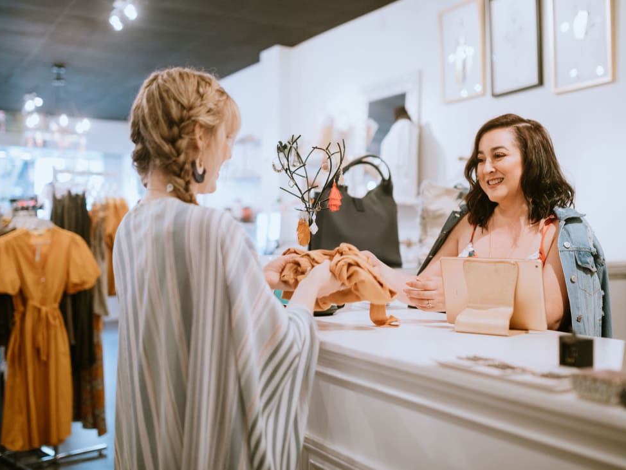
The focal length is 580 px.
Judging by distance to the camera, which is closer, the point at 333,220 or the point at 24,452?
the point at 333,220

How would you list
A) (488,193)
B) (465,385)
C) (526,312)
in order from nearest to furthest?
(465,385)
(526,312)
(488,193)

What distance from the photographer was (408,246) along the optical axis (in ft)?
15.9

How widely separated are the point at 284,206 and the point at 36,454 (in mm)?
2925

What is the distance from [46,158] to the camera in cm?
1048

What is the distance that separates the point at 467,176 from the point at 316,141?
361 centimetres

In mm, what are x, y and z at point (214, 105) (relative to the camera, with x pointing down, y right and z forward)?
(-294, -225, 1320)

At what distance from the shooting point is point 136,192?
36.4ft

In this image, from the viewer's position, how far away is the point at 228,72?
7.47 m

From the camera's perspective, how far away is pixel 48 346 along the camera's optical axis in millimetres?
3502

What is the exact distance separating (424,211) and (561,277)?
1964 mm

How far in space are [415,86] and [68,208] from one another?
9.48 feet

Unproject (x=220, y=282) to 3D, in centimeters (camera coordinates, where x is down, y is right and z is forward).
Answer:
(10, -19, 119)

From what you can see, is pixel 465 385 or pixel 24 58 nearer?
pixel 465 385

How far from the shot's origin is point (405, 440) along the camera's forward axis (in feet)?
4.13

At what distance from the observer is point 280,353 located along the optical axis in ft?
4.09

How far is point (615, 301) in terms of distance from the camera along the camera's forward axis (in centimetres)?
332

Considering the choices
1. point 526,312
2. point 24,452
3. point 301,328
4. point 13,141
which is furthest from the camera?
point 13,141

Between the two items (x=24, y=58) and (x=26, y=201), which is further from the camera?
(x=24, y=58)

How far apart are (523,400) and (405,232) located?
4.04 meters

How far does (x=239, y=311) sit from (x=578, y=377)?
2.09 ft

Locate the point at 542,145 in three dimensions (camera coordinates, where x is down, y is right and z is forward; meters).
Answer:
(-0.32, 0.81, 2.04)

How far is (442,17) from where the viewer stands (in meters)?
4.51
